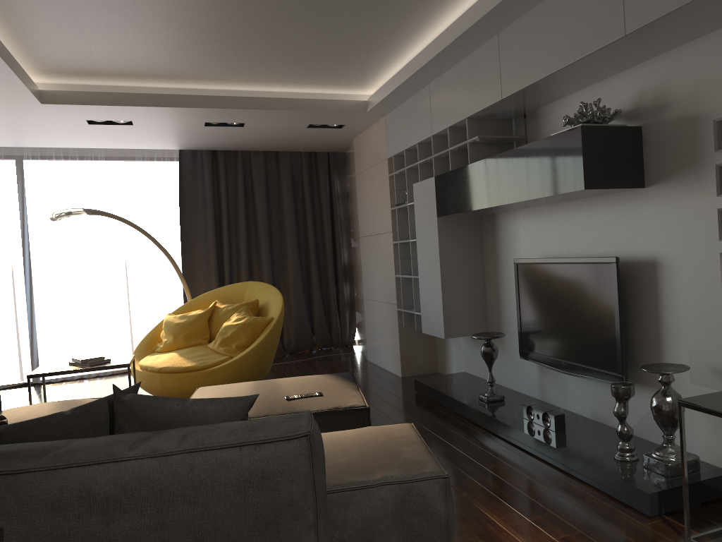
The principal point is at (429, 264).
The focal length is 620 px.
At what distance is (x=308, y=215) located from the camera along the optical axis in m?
7.72

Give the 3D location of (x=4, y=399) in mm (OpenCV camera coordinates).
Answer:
(-4179, 1320, 6101)

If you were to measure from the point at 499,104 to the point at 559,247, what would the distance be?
99cm

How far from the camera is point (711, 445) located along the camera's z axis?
2.94m

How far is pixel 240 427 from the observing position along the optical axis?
1.92 metres

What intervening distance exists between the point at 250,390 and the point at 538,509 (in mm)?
1804

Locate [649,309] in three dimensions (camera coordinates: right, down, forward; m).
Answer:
(1.16, 0.23, 3.27)

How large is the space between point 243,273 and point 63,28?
394 centimetres

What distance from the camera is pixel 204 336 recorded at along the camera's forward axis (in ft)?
18.7

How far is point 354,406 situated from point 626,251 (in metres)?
1.71

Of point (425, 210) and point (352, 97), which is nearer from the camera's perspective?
point (425, 210)

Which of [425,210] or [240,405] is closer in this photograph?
[240,405]

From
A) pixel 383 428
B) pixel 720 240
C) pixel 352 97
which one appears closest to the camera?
pixel 720 240

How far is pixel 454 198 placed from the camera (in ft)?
14.9

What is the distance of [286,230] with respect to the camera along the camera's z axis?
762 cm

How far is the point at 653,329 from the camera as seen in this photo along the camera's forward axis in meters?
3.24

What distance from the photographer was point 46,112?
5004 mm

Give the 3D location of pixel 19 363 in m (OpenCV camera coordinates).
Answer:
(-4.41, 1.06, 6.67)

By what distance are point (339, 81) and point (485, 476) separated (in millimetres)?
3533

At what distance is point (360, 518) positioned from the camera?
2193 millimetres

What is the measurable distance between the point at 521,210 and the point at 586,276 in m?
1.02

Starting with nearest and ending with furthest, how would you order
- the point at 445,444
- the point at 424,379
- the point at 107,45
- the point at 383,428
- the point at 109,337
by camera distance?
the point at 383,428
the point at 445,444
the point at 107,45
the point at 424,379
the point at 109,337

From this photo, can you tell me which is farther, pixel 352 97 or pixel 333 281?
pixel 333 281
